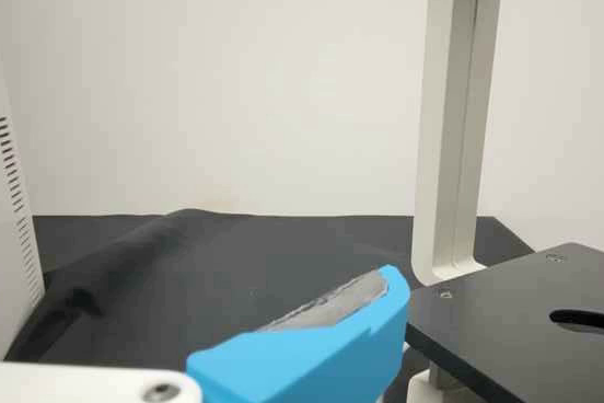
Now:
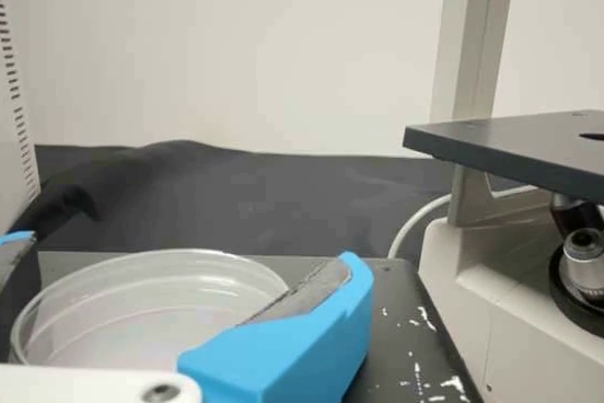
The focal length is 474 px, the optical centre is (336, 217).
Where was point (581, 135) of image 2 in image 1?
[552, 315]
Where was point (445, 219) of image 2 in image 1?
[427, 377]
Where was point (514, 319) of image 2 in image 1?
out of view
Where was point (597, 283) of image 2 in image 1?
out of view
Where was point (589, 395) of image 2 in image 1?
out of view
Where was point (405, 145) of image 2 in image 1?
hidden
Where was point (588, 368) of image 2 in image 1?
out of view
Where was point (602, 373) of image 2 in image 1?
out of view
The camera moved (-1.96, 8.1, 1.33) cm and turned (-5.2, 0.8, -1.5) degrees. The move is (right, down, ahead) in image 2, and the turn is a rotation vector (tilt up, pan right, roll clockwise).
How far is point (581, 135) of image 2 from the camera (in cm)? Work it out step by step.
In image 1: (552, 315)
Lens distortion: small
With the camera's turn undone = (552, 315) rotated by (5.2, -0.8, 1.5) degrees = (539, 276)
Shift in y = 276 - 135 = 141 px
Pixels from centre = 276 - 217 = 59 px
Depth = (focal length × move down - pixels from centre × move ahead) / shift = (474 × 8.1 - 59 × 1.33) / 141 = (3839.4 - 78.47) / 141 = 3760.93 / 141 = 26.7 cm
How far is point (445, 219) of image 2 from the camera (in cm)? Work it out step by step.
In image 1: (427, 377)
Lens distortion: small
With the camera's turn undone = (427, 377) rotated by (5.2, -0.8, 1.5) degrees = (414, 332)
Shift in y = 332 - 219 = 113 px
Pixels from centre = 332 - 217 = 115 px
Depth = (focal length × move down - pixels from centre × move ahead) / shift = (474 × 8.1 - 115 × 1.33) / 113 = (3839.4 - 152.95) / 113 = 3686.45 / 113 = 32.6 cm
